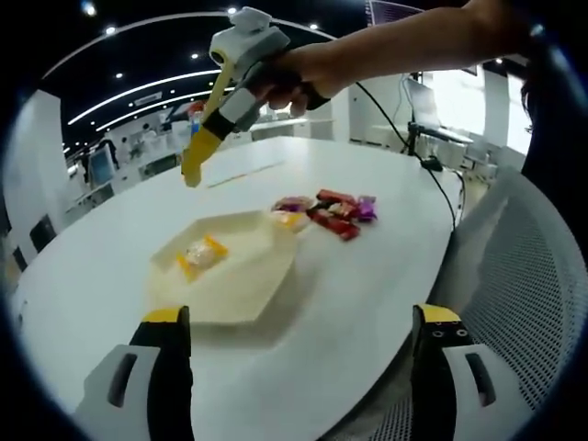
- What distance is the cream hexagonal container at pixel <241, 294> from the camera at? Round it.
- 21 cm.
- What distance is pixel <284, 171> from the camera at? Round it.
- 59 cm.
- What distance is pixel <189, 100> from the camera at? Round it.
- 468 cm.
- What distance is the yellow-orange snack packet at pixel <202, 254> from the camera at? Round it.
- 24 cm.
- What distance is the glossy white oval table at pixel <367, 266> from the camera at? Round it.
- 24 cm.
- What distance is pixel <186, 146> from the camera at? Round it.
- 204 cm.
